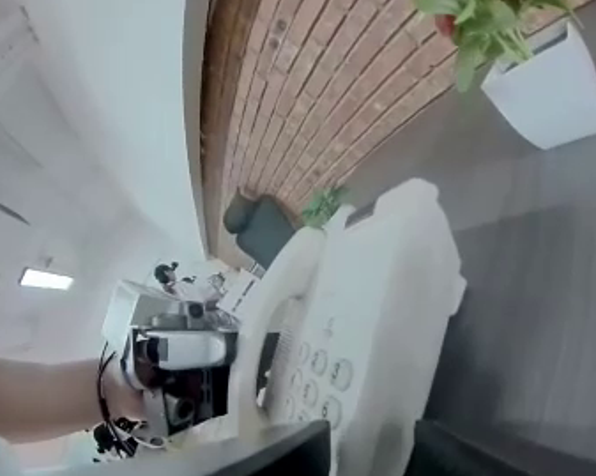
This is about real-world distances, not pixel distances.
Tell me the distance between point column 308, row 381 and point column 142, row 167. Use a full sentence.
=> The actual distance between point column 308, row 381 and point column 142, row 167 is close to 231.4 cm.
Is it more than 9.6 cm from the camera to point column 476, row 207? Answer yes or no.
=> Yes.
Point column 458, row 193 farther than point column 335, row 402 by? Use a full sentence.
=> Measured from the camera, point column 458, row 193 sits behind point column 335, row 402 by 11.2 cm.
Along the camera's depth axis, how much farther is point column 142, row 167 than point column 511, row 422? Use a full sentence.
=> The extra depth of point column 142, row 167 over point column 511, row 422 is 194.8 cm.
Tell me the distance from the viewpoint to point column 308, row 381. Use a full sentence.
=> The image puts point column 308, row 381 at a depth of 12.8 cm.
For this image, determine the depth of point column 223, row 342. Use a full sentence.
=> Point column 223, row 342 appears at a camera distance of 18.3 cm.
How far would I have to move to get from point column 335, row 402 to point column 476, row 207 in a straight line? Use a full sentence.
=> Measured point to point, point column 335, row 402 and point column 476, row 207 are 17.6 cm apart.
